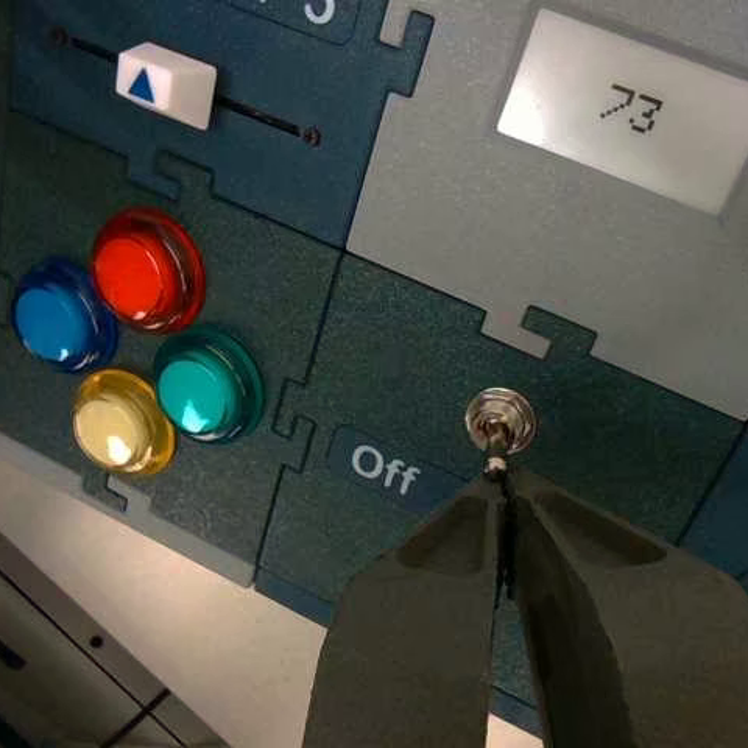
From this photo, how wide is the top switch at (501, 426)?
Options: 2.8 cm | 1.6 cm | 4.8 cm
1.6 cm

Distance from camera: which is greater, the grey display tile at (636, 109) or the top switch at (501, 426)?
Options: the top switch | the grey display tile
the top switch

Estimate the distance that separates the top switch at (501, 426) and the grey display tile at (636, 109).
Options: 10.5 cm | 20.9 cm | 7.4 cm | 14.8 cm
7.4 cm

